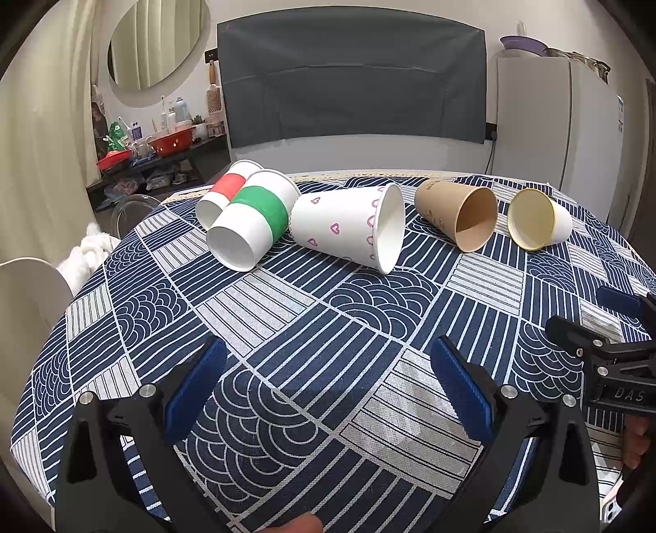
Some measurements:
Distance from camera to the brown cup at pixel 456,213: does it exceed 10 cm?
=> Yes
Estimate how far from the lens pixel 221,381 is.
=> Roughly 13.6 cm
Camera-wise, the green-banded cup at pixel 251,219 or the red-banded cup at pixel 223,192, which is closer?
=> The green-banded cup
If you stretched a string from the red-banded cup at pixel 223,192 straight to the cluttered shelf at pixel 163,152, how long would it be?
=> Roughly 64.0 cm
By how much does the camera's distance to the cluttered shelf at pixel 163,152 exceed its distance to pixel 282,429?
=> Roughly 53.2 cm
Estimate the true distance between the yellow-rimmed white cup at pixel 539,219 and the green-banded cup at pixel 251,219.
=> Roughly 31.0 cm
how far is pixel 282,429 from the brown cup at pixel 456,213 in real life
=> Roughly 21.9 cm
